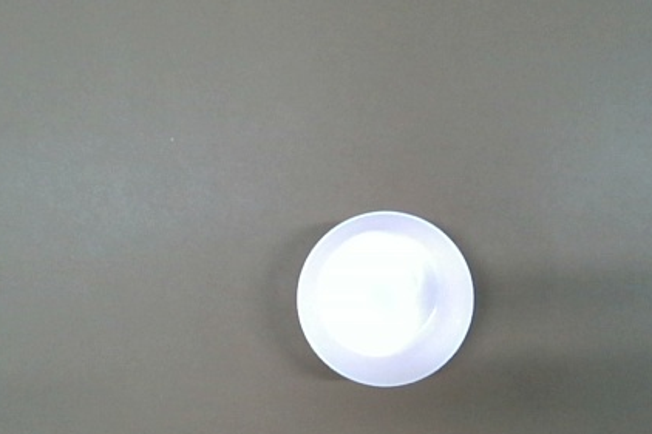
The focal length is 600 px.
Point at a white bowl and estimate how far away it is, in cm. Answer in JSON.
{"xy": [385, 286], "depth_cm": 44.4}
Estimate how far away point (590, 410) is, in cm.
44.8
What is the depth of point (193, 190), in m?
0.449
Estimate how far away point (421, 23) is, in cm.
43.8
